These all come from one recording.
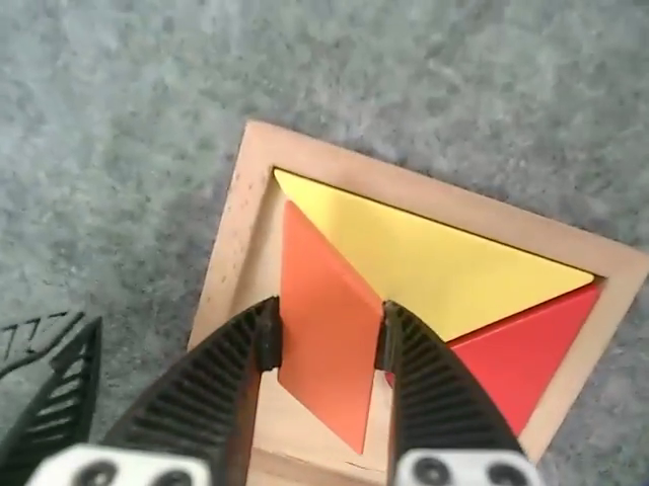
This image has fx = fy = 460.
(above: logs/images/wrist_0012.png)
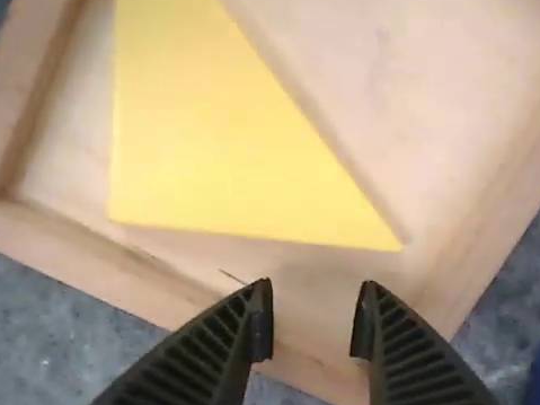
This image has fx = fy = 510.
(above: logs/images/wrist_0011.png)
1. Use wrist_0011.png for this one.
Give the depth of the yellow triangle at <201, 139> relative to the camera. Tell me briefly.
12.2 centimeters from the camera.
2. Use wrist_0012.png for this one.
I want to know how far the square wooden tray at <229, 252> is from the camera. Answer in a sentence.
The camera is 14.4 centimeters from the square wooden tray at <229, 252>.
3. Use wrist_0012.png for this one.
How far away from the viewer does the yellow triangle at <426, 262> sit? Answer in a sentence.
It's 14.1 centimeters away.
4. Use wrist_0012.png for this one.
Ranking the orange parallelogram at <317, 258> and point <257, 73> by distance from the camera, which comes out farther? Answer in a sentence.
Point <257, 73> sits farther back.
